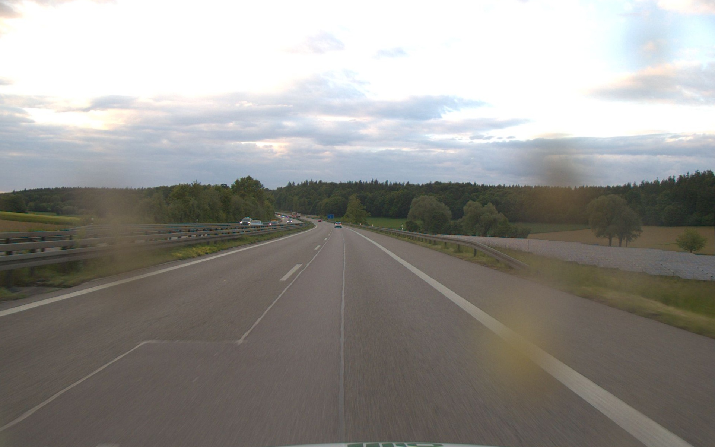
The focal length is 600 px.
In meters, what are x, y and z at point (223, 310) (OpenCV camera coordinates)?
(-2.39, 1.48, 10.31)

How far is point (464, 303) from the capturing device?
37.6ft

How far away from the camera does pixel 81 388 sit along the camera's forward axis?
542 cm

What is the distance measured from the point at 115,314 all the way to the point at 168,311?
33.7 inches

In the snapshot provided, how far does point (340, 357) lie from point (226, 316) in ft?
11.1

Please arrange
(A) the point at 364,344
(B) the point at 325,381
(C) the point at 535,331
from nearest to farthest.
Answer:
(B) the point at 325,381 → (A) the point at 364,344 → (C) the point at 535,331

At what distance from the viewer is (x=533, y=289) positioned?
45.6ft

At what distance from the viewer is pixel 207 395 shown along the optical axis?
5.33 metres

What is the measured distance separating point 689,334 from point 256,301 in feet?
23.8

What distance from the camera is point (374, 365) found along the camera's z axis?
21.1 feet

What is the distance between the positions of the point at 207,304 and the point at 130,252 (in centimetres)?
1255

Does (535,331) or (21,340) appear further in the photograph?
(535,331)

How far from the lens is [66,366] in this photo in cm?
635

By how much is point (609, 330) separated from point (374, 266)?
12172 mm

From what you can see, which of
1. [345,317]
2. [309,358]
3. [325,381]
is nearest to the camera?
[325,381]

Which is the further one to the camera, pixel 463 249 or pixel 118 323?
pixel 463 249

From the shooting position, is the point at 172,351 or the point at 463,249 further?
the point at 463,249

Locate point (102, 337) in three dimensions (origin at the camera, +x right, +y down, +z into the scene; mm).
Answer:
(-3361, 1451, 7765)

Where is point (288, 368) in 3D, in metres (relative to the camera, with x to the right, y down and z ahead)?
(-0.78, 1.48, 6.26)

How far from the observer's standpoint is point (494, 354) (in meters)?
7.07

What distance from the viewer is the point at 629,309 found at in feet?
35.6

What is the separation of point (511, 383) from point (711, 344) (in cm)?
360

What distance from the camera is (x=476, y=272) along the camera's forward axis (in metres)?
18.5
